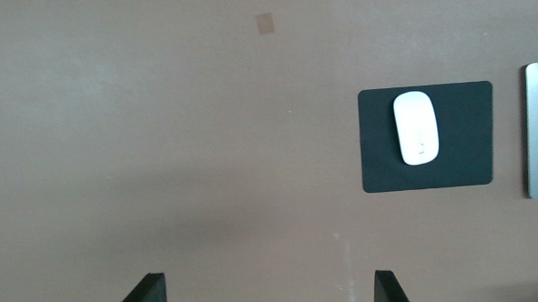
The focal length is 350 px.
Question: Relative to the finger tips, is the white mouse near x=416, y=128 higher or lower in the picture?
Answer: higher

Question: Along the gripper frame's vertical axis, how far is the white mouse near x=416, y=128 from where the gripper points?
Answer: up by 0.054 metres

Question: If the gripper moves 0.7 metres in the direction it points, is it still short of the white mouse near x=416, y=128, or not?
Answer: no

